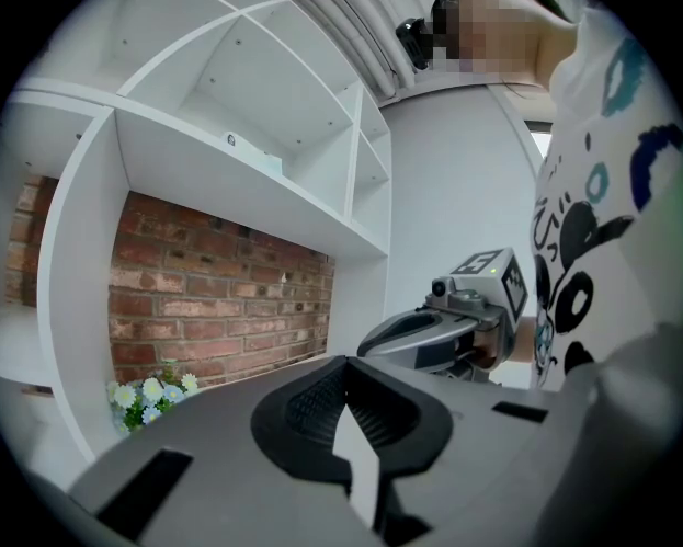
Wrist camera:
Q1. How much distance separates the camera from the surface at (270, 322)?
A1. Around 21.1 inches.

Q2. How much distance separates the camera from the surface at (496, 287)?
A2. Around 4.7 inches.

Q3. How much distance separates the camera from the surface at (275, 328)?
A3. Around 21.9 inches.

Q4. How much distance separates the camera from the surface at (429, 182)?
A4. Around 32.6 inches.

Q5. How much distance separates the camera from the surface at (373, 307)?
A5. Around 23.8 inches.

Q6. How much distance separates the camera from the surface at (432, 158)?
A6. Around 32.6 inches.

